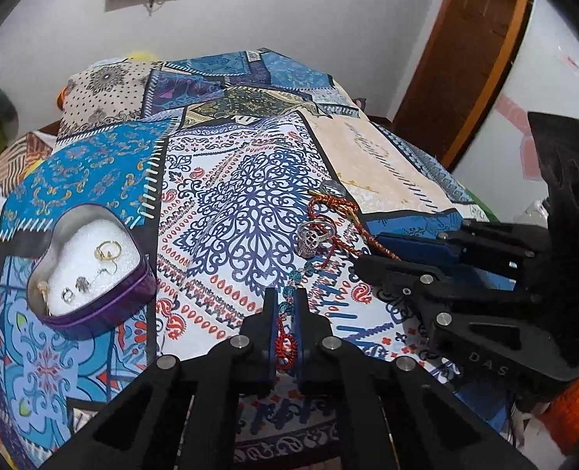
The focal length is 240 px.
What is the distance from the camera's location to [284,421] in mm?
74

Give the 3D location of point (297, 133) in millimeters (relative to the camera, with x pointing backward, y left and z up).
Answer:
(-232, -8, 106)

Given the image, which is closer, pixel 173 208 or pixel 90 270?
pixel 90 270

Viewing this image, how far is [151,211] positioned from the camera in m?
0.186

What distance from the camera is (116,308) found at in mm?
113

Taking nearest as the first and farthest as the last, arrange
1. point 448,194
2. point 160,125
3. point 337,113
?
point 448,194
point 160,125
point 337,113

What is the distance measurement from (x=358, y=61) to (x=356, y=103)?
1.333 ft

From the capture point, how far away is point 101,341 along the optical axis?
0.353 feet

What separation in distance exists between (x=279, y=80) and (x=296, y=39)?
0.989 metres

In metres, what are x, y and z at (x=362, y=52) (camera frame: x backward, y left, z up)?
(-1.328, -0.544, 1.363)

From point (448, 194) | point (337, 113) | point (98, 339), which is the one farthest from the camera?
point (337, 113)

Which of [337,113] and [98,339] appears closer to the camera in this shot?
[98,339]

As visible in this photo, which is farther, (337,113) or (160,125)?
(337,113)

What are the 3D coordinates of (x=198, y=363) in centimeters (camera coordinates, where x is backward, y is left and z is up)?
(-6.8, 3.1, -4.3)

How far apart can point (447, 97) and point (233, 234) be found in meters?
1.985

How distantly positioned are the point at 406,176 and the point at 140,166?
0.301 m

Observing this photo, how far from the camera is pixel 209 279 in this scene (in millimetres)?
121

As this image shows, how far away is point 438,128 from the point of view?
145.2cm

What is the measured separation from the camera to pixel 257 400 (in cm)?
8.1

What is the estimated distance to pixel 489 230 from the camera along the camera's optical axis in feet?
0.376

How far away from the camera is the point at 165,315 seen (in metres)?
0.133

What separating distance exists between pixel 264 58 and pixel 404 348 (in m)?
0.813

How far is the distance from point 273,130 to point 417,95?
80.18 inches
